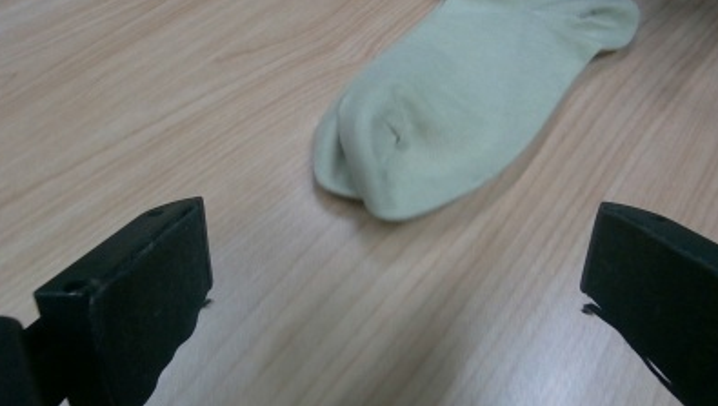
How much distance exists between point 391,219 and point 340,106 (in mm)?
52

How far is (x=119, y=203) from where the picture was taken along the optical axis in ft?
0.487

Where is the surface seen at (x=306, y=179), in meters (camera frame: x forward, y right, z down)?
(0.158, -0.021, -0.009)

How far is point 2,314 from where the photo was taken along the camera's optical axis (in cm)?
12.5

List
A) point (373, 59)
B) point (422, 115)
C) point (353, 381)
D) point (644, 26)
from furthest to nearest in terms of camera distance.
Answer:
1. point (644, 26)
2. point (373, 59)
3. point (422, 115)
4. point (353, 381)

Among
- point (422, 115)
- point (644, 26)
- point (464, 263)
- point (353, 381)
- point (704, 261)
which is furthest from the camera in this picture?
point (644, 26)

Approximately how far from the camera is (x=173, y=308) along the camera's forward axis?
0.076 m

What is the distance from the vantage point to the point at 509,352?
12.9cm

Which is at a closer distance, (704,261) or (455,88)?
(704,261)

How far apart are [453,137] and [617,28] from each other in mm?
116

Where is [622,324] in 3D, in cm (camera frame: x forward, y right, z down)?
(8.0, 5.4, 2.5)

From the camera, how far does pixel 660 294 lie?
7.0cm

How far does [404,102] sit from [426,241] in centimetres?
5.9

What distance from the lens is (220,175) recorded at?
15.6cm

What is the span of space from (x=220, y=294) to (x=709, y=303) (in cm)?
12.6

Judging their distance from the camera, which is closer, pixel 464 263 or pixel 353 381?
pixel 353 381

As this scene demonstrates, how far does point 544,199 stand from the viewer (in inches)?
6.27

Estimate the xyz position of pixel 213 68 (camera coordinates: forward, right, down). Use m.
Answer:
(0.185, -0.069, -0.064)

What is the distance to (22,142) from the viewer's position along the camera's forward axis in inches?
6.30

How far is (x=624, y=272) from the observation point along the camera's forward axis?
7.8 centimetres

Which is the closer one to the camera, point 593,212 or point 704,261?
point 704,261

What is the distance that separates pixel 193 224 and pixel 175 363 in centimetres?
6.4
